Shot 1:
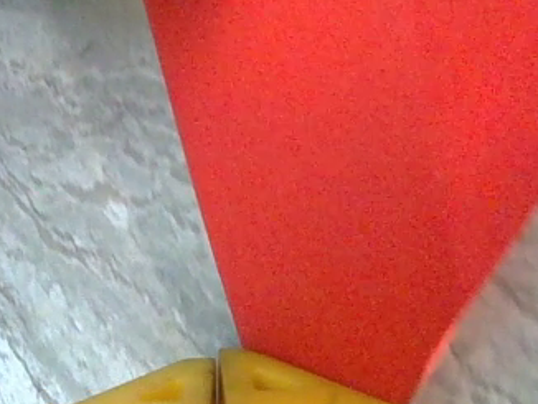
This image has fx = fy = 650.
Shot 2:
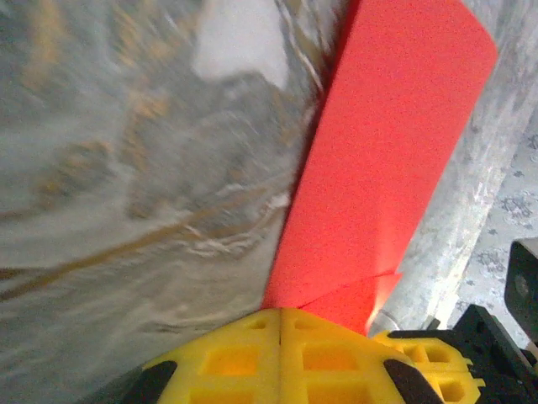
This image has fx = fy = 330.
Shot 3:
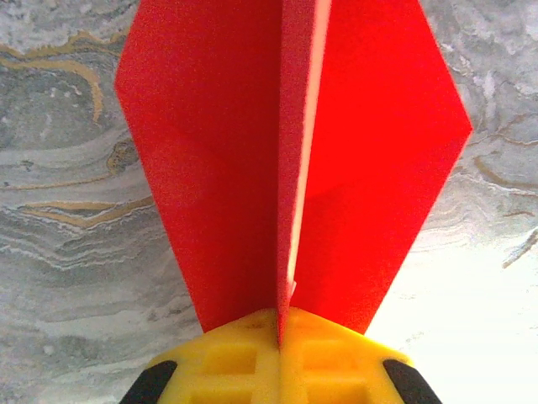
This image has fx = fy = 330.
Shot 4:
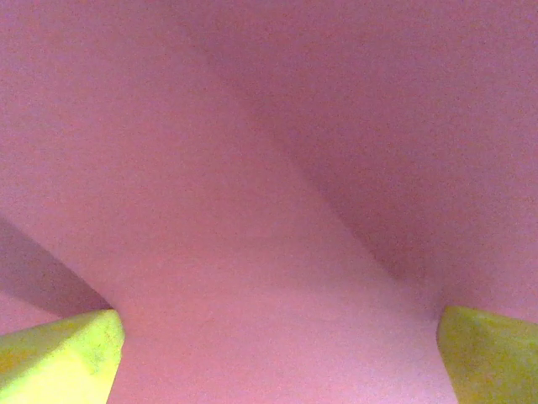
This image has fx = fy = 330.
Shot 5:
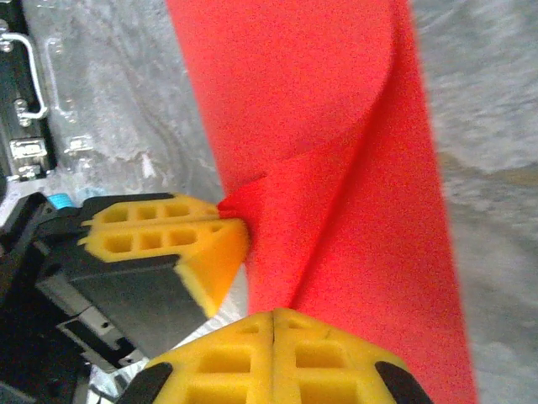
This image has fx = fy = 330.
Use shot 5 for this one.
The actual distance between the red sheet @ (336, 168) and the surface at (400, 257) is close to 3.2 cm.
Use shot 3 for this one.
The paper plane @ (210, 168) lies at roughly 7.8 cm from the camera.
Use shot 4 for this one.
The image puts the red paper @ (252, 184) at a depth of 8.0 cm.
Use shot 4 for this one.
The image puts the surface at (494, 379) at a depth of 7.1 cm.
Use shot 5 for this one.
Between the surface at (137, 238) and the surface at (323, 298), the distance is 7.5 cm.
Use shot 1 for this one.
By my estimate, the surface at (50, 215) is 11.3 cm from the camera.
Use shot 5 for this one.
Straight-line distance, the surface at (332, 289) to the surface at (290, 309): 3.3 cm.
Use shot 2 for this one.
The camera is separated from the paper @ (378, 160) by 10.3 cm.
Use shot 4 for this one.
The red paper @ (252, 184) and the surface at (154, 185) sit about 2.3 cm from each other.
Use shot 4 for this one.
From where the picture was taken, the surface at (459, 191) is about 8.3 cm away.
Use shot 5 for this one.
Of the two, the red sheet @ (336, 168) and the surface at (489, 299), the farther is the red sheet @ (336, 168).
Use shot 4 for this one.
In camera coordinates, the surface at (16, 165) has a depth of 7.5 cm.
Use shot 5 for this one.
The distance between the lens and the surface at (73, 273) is 11.0 cm.
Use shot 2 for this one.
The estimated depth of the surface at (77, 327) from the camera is 4.9 cm.
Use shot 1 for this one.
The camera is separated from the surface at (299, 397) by 7.9 cm.
